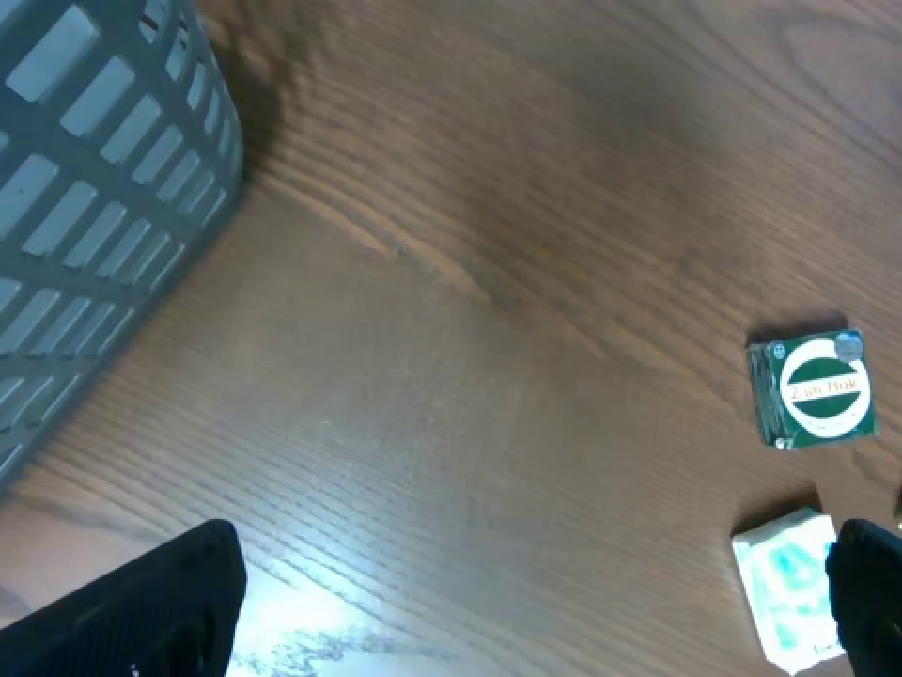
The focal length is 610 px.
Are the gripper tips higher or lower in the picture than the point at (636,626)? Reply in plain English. In the picture, the gripper tips appear higher than the point at (636,626).
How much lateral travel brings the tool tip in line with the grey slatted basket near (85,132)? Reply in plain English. For the grey slatted basket near (85,132): 0.134 metres to the left.
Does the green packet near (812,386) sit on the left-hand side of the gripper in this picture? nope
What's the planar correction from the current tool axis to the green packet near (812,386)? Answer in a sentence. In the gripper's own frame, pointing the fingers straight at the green packet near (812,386) calls for a shift of 0.160 metres to the right and 0.103 metres down.
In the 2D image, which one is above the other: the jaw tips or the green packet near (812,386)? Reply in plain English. In the 2D image, the green packet near (812,386) is above the jaw tips.
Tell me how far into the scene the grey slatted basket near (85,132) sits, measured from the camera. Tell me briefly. Estimated at 0.183 metres.
